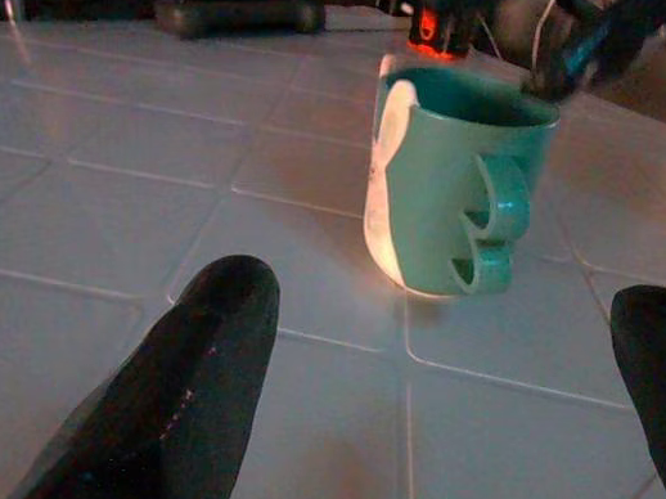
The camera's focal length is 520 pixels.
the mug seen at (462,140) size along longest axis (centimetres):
11.4
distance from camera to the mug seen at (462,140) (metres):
0.200
